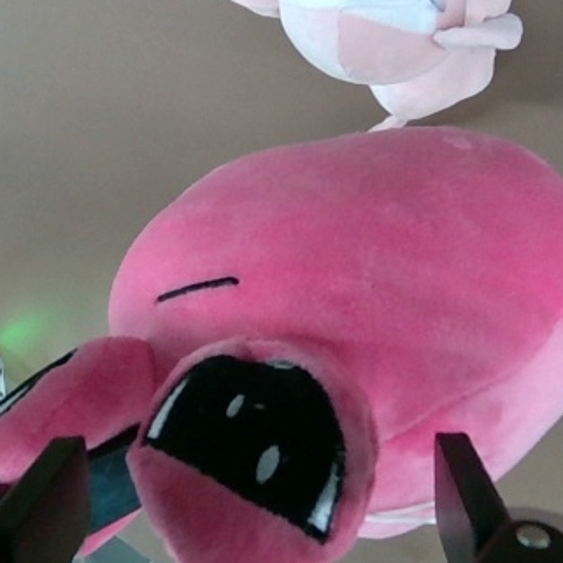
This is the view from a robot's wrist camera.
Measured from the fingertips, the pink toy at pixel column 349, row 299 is 4.5 centimeters away.
